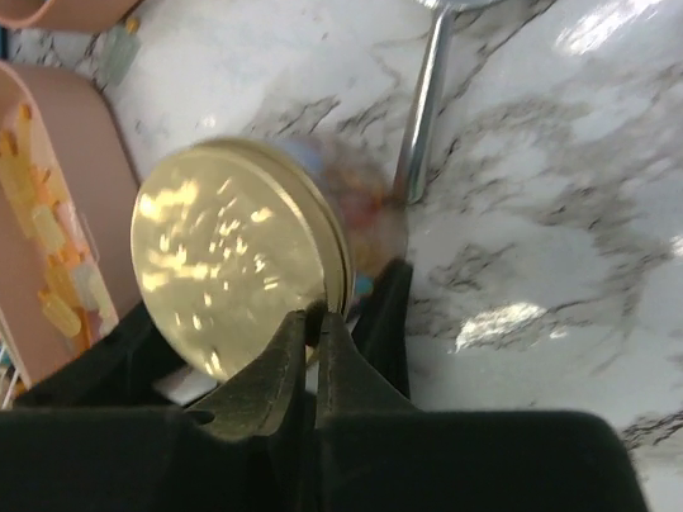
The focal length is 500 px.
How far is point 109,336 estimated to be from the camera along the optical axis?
0.659 ft

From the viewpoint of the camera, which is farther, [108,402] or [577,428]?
[108,402]

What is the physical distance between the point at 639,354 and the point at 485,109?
0.101 metres

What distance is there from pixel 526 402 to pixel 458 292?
5.1cm

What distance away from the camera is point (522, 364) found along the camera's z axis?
19.2 cm

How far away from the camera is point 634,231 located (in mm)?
163

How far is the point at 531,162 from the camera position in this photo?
0.566ft

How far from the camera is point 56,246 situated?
0.291 meters

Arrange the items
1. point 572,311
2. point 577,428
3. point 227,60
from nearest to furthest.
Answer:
point 577,428 < point 572,311 < point 227,60

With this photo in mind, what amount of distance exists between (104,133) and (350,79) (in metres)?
0.131

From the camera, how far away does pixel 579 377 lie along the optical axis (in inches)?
7.22

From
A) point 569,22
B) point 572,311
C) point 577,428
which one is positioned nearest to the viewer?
point 577,428

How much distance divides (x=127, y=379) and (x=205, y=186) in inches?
3.60

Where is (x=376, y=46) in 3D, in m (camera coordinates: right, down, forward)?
(0.013, -0.078, 0.186)

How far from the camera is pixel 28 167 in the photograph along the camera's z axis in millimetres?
285

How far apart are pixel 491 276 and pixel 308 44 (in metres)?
0.116

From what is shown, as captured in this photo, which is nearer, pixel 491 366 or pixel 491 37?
pixel 491 37

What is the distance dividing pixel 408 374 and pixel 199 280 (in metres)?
0.101

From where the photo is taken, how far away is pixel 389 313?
18.9 centimetres

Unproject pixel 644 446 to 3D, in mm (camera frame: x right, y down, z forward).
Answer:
(110, 69, 179)

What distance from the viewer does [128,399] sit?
0.199 m

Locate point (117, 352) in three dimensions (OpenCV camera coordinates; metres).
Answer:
(-0.089, 0.038, 0.194)
